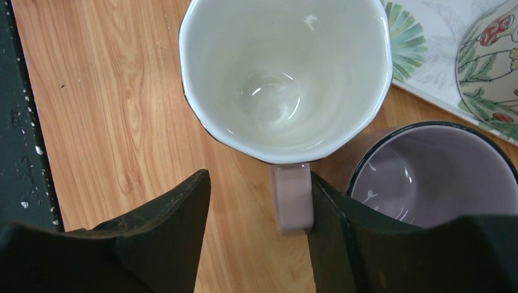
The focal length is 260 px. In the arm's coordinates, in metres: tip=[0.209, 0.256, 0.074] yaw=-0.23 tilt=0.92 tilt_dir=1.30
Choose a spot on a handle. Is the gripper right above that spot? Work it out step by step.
Handle: at (290, 176)
Where the gripper would land: (245, 170)
Offset right in the picture ≈ 0.019 m
Offset up in the picture ≈ 0.003 m
Picture right, in the arm's axes = (cos(yaw), sin(yaw)) = (cos(-0.23), sin(-0.23)) = (0.974, -0.228)
Picture up, in the arm's axes = (-sin(yaw), cos(yaw)) = (0.228, 0.974)
Move = offset right × picture right + offset up × picture up = 0.019 × (0.974, -0.228) + 0.003 × (0.228, 0.974) = (0.019, -0.001) m
Goal = tip + move = (0.209, 0.256) + (0.019, -0.001) = (0.228, 0.255) m
Length of the move = √(0.019² + (-0.001)²) = 0.019 m
Lined up (within 0.02 m)? 0.019 < 0.02, so yes
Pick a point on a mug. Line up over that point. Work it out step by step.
Mug: at (286, 106)
Where the gripper would land: (245, 170)
Offset right in the picture ≈ 0.031 m
Offset up in the picture ≈ 0.048 m
Picture right, in the arm's axes = (cos(yaw), sin(yaw)) = (cos(-0.23), sin(-0.23)) = (0.974, -0.228)
Picture up, in the arm's axes = (-sin(yaw), cos(yaw)) = (0.228, 0.974)
Move = offset right × picture right + offset up × picture up = 0.031 × (0.974, -0.228) + 0.048 × (0.228, 0.974) = (0.041, 0.040) m
Goal = tip + move = (0.209, 0.256) + (0.041, 0.040) = (0.250, 0.296) m
Length of the move = √(0.041² + 0.040²) = 0.057 m
Lined up before moving (within 0.02 m)? 0.057 ≥ 0.02, so no
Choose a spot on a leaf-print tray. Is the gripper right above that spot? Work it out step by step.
Leaf-print tray: at (429, 22)
Where the gripper would land: (245, 170)
Offset right in the picture ≈ 0.146 m
Offset up in the picture ≈ 0.116 m
Picture right, in the arm's axes = (cos(yaw), sin(yaw)) = (cos(-0.23), sin(-0.23)) = (0.974, -0.228)
Picture up, in the arm's axes = (-sin(yaw), cos(yaw)) = (0.228, 0.974)
Move = offset right × picture right + offset up × picture up = 0.146 × (0.974, -0.228) + 0.116 × (0.228, 0.974) = (0.169, 0.080) m
Goal = tip + move = (0.209, 0.256) + (0.169, 0.080) = (0.378, 0.336) m
Length of the move = √(0.169² + 0.080²) = 0.187 m
Lined up (within 0.02 m)? 0.187 ≥ 0.02, so no
